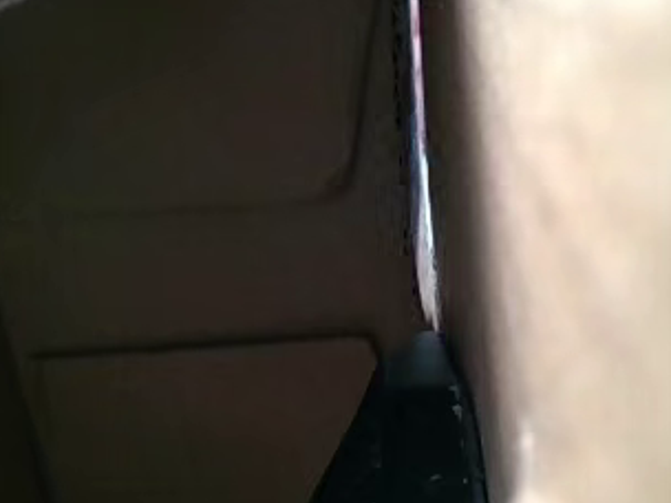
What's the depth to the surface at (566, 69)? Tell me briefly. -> About 5.7cm from the camera.
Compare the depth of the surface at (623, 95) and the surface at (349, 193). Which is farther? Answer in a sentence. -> The surface at (349, 193), it's more distant.
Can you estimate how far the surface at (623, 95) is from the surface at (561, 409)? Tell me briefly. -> Approximately 2.1cm.
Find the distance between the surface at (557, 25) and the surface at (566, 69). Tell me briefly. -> About 0.4cm, straight-line.
